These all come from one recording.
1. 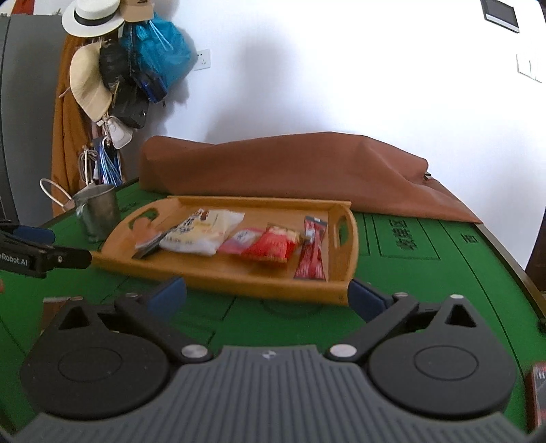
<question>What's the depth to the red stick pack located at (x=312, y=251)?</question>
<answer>12.0 inches</answer>
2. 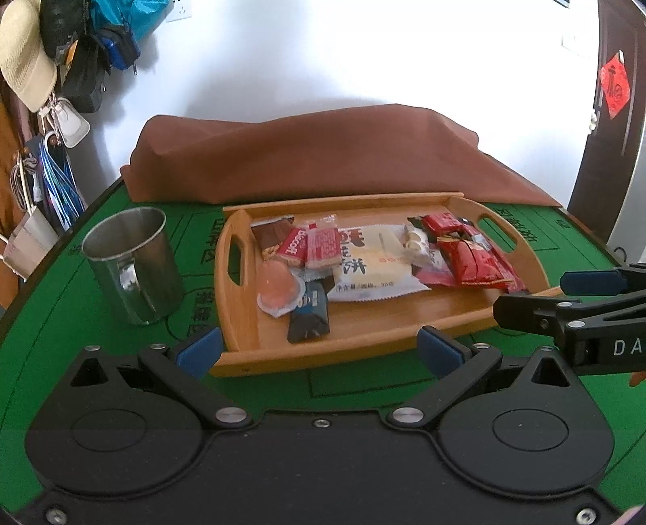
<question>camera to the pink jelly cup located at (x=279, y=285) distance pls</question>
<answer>10.5 inches</answer>
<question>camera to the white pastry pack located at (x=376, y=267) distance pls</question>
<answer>11.1 inches</answer>
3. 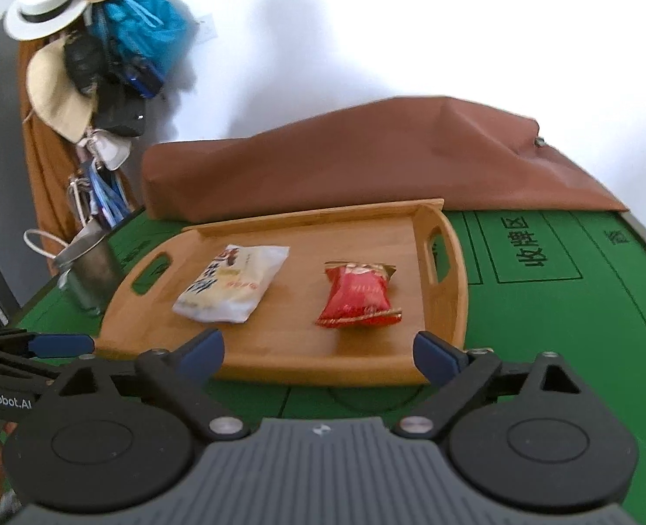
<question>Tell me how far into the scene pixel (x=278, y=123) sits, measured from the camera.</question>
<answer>36.8 inches</answer>
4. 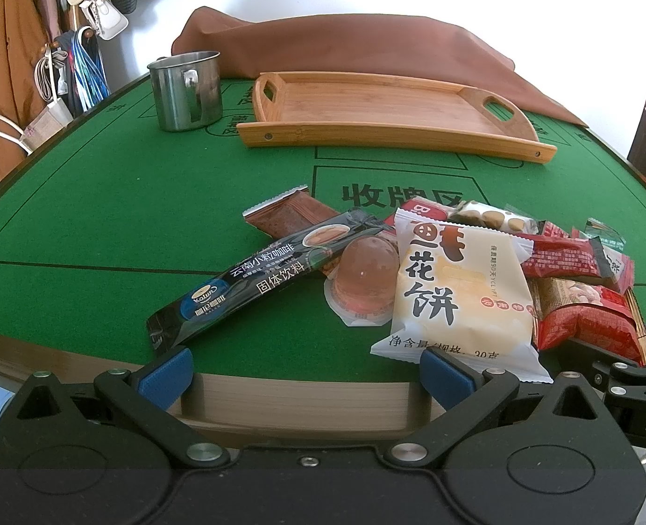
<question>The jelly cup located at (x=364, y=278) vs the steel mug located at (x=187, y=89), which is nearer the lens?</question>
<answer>the jelly cup</answer>
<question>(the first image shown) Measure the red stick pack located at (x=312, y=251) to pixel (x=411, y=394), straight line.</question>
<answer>10.6 inches</answer>
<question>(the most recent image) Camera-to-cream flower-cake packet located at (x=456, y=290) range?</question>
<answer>6.8 inches</answer>
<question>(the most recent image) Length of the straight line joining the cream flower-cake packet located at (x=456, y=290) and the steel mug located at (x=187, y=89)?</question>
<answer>13.9 inches</answer>
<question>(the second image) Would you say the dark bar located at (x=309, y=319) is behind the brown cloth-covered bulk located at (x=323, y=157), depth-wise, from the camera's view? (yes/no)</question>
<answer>no</answer>
